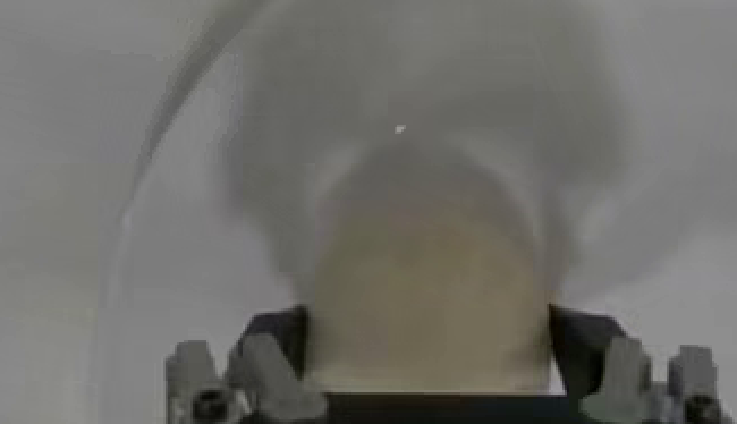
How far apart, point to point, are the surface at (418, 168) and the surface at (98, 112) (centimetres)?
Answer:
10.5
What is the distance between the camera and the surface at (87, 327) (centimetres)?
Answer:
25.2
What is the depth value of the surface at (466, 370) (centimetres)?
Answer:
21.8
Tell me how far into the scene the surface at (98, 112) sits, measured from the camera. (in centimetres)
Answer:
24.2
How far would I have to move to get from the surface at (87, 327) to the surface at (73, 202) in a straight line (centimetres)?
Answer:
4.2
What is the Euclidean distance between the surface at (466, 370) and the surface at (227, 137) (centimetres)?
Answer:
9.7
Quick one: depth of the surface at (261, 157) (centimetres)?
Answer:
22.4
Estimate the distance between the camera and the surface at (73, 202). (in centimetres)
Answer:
24.7
